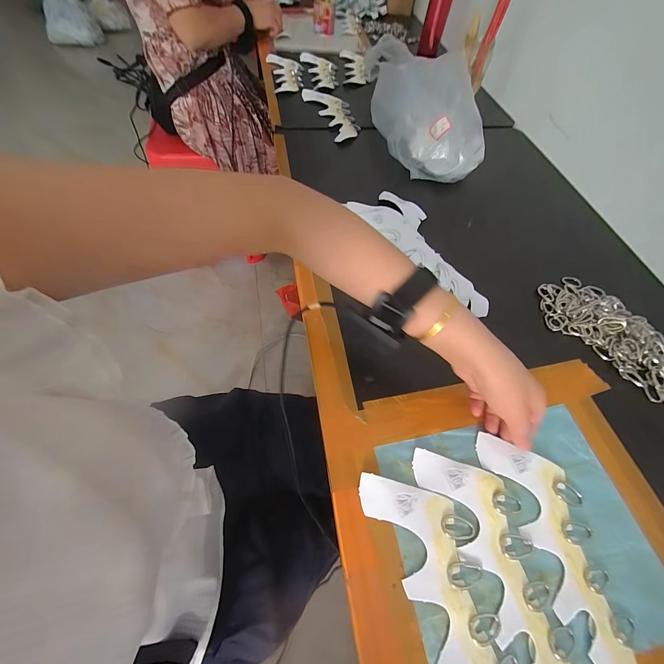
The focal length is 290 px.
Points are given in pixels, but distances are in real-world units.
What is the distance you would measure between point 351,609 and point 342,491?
3.52 inches

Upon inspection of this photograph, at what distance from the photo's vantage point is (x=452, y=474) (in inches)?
12.27

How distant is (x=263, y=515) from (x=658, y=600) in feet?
1.353

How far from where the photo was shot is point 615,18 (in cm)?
64.3

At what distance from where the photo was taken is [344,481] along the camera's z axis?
0.302 m

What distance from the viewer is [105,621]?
0.209m

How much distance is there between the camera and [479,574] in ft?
0.889

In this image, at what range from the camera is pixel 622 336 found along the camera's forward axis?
1.329ft

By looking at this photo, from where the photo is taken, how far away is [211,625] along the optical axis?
13.34 inches

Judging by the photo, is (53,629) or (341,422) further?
(341,422)

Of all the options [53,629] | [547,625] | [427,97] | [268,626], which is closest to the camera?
[53,629]

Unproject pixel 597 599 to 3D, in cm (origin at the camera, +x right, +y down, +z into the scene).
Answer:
(24.2, 24.3, 26.7)

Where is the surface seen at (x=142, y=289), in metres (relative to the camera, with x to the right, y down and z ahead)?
(-0.749, -0.169, 1.160)

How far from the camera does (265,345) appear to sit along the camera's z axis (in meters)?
1.165

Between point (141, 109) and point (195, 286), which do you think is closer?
point (141, 109)

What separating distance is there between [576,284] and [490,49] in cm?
61.8

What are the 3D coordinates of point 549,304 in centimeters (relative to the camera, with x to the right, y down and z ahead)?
(32.6, -4.1, 44.0)

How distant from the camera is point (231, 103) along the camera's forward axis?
87.8 centimetres

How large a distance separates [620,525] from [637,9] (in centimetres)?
100.9

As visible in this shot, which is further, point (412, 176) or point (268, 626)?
point (412, 176)

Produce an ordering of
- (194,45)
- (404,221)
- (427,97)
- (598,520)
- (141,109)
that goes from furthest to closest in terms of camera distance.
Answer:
1. (141,109)
2. (194,45)
3. (427,97)
4. (404,221)
5. (598,520)

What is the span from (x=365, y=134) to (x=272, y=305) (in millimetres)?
770

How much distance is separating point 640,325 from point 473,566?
400 millimetres
